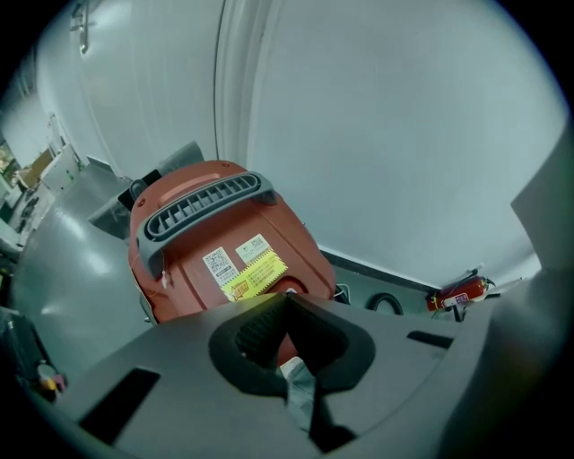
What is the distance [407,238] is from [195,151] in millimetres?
661

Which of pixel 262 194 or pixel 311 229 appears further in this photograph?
pixel 311 229

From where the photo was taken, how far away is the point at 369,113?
177 mm

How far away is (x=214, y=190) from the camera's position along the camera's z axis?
0.385 feet

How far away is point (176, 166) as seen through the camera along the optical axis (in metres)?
0.229

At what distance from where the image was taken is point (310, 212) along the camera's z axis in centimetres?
42.0

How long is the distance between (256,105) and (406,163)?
1.107 ft

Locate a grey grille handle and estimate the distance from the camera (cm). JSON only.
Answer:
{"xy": [205, 207], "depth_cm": 10.5}

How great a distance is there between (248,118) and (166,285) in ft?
1.080

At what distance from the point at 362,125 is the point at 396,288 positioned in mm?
822

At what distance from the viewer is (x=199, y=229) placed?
125mm

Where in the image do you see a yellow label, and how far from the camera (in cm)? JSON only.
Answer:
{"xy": [253, 274], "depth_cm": 12.2}

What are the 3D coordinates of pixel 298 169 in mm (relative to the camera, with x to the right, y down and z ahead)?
(26, -146, 317)

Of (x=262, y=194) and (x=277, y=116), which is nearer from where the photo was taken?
(x=262, y=194)

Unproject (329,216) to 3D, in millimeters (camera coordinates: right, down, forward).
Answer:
(131, -39, 411)

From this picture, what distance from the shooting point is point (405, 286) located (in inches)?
23.79

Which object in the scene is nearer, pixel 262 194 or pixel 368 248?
pixel 262 194

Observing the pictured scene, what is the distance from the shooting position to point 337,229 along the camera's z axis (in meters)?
0.447

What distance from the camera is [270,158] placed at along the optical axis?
312mm
